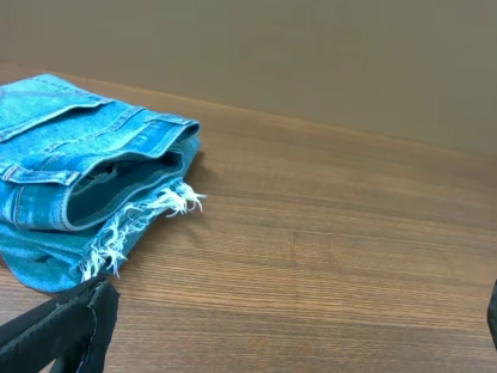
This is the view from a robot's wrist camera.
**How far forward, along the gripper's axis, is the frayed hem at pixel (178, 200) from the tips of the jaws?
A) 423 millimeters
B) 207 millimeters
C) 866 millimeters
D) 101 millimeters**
B)

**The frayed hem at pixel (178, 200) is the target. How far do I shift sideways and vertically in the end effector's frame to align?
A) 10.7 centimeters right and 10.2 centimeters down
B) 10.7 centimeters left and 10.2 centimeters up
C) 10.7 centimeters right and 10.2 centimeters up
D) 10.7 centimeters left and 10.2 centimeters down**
D)

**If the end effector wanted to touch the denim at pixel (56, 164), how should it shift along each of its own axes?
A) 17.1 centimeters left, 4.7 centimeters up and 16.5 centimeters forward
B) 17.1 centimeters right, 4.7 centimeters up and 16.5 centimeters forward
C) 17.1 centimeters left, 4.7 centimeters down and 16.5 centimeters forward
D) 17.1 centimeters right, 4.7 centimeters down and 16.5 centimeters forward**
C)

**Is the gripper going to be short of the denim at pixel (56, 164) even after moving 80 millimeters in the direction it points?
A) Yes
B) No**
A)

